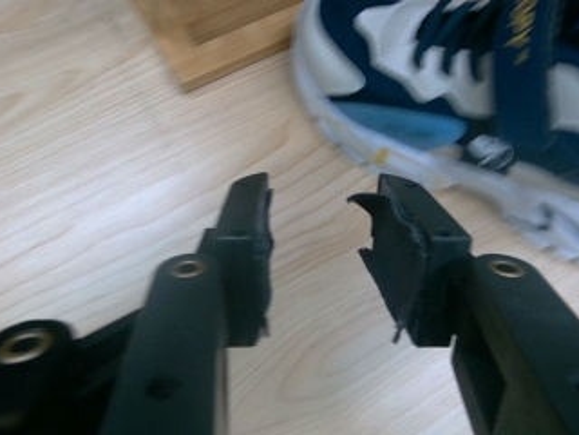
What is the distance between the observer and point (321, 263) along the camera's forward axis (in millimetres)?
207

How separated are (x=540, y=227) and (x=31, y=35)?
32.0 cm

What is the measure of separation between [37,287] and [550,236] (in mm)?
264

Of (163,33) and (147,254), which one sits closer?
(147,254)

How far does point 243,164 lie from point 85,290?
105 mm

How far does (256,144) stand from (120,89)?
9.0 cm

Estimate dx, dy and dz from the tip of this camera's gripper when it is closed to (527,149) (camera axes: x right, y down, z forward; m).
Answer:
(0.090, -0.023, 0.050)

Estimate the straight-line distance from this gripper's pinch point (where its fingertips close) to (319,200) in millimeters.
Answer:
111

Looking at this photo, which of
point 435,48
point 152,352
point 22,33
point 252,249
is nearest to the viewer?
point 152,352

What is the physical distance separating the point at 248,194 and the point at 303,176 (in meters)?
0.121

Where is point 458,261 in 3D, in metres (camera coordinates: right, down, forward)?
(0.035, 0.009, 0.080)

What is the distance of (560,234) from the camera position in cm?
19.3

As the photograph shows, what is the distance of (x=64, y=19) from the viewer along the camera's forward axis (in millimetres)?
254

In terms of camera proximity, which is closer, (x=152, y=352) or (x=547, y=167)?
(x=152, y=352)

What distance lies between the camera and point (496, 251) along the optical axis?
0.690 ft

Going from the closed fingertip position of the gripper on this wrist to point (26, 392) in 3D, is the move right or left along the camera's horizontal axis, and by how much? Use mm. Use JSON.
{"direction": "left", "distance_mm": 42}

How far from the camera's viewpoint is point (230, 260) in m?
0.084

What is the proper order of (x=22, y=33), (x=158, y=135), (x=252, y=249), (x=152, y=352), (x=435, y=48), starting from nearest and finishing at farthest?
(x=152, y=352) < (x=252, y=249) < (x=435, y=48) < (x=158, y=135) < (x=22, y=33)

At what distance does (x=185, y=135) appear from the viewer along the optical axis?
23.0 centimetres

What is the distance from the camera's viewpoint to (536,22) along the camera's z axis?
0.478 feet

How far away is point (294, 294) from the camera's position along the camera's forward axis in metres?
0.201

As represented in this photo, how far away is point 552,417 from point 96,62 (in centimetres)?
27.6

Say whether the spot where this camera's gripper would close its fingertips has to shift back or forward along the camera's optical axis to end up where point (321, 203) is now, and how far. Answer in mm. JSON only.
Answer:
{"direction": "forward", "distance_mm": 110}

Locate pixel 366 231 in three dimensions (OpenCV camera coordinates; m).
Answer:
(0.042, 0.007, 0.213)

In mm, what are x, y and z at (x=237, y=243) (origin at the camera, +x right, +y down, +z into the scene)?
(-11, 6, 83)

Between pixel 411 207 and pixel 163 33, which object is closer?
pixel 411 207

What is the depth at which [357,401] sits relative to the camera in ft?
0.609
